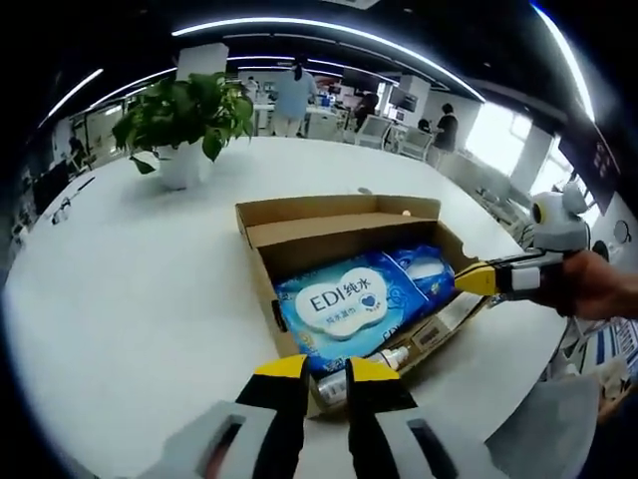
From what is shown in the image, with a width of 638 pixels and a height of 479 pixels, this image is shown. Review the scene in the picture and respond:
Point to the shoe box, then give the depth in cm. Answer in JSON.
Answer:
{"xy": [344, 241], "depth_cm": 24.3}

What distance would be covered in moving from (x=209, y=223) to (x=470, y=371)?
48.9 cm

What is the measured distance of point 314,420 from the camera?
6.32 inches

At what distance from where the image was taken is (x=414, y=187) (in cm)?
67.4

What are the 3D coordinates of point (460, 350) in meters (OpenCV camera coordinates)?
(0.190, 0.131, 0.240)

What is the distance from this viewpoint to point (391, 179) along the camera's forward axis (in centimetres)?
67.4

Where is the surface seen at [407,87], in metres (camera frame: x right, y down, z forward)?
(2.007, -4.407, 3.721)

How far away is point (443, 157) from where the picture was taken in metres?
2.805

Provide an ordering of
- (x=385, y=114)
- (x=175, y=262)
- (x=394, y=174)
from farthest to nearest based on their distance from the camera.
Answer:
(x=385, y=114), (x=394, y=174), (x=175, y=262)

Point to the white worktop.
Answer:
[130,289]

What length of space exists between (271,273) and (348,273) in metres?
0.091

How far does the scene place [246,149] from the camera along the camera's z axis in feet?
2.187

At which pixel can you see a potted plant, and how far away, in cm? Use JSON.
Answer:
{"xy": [184, 115], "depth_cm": 25.6}

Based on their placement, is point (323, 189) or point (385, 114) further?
point (385, 114)

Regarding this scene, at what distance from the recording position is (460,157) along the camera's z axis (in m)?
3.322

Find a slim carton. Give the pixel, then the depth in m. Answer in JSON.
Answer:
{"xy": [446, 321], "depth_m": 0.198}

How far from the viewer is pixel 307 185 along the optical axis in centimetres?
50.3

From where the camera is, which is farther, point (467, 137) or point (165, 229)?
point (467, 137)

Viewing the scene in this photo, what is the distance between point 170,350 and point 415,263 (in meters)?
0.334

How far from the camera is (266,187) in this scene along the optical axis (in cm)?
46.2

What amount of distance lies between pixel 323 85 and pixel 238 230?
6.074 meters
